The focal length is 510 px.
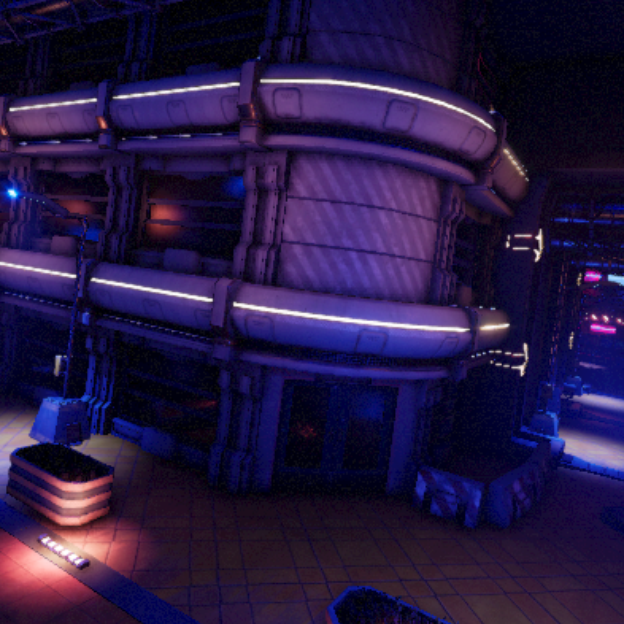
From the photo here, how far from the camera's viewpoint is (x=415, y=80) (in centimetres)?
1016

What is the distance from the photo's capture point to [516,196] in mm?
15590

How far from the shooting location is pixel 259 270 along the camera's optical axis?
36.8ft

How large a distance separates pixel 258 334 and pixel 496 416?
977 cm

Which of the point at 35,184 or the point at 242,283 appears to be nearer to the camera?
the point at 242,283

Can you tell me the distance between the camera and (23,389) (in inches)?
657

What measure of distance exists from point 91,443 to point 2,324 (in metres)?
6.50

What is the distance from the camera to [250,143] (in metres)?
10.7

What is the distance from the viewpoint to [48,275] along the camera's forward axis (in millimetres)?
14226

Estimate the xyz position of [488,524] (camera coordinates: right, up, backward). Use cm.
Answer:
(395, -472, -1152)

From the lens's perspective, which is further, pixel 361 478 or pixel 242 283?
pixel 361 478

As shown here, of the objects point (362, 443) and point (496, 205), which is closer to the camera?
point (362, 443)

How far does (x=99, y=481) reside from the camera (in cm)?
961

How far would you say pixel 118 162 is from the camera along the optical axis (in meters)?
14.0

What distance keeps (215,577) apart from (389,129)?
8856 millimetres

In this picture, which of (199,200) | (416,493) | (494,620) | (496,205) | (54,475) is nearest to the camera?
(494,620)

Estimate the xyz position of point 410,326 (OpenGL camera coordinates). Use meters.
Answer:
(2.08, -0.27, -10.67)

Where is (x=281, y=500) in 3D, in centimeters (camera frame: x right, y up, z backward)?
(-65, -415, -1149)

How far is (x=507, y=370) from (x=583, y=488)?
3.90 meters

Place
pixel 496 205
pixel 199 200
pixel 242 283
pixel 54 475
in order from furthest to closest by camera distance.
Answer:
pixel 496 205 > pixel 199 200 > pixel 242 283 > pixel 54 475

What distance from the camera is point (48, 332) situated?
53.8 ft

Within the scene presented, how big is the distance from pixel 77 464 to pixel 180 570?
10.0ft

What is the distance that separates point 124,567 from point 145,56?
12.2 m
